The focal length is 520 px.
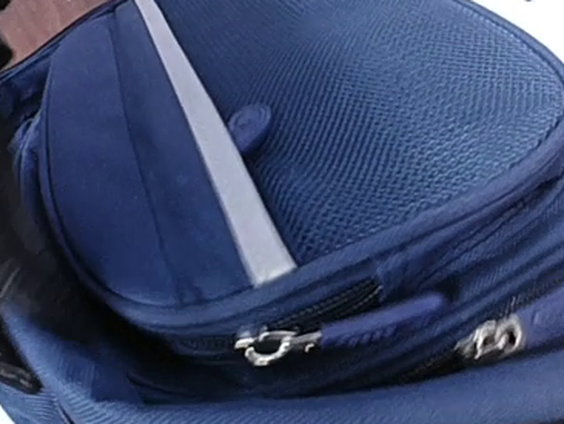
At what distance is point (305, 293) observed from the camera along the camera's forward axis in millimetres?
109

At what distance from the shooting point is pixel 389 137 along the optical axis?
130mm

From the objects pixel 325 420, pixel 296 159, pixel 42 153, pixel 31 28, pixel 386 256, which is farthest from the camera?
pixel 31 28

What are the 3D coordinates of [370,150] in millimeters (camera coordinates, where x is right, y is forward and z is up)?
(22, 129, 15)

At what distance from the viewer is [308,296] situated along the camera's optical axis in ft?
0.359

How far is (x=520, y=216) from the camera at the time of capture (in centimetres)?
11.6

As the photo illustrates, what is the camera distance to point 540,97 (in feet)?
0.410

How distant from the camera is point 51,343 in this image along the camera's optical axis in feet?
0.343

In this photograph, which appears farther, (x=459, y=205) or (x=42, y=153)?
(x=42, y=153)

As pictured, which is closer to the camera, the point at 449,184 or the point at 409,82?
the point at 449,184

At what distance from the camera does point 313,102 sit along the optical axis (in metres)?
0.145

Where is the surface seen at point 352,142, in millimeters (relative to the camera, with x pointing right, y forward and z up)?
(18, 132, 18)

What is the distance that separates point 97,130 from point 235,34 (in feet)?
0.192

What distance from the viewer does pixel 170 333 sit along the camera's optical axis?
0.113m

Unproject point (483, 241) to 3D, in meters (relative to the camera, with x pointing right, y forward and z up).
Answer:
(0.047, 0.115, -0.007)

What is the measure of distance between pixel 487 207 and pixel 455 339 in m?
0.031

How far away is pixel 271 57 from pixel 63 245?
0.282 feet

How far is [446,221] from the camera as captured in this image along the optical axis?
11.2 cm

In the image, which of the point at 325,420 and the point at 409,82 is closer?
the point at 325,420

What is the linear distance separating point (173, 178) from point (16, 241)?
0.046 meters

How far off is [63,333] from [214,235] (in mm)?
42

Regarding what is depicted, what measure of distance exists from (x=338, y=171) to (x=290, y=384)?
0.052 m

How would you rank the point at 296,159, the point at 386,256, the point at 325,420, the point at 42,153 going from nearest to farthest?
the point at 325,420, the point at 386,256, the point at 296,159, the point at 42,153
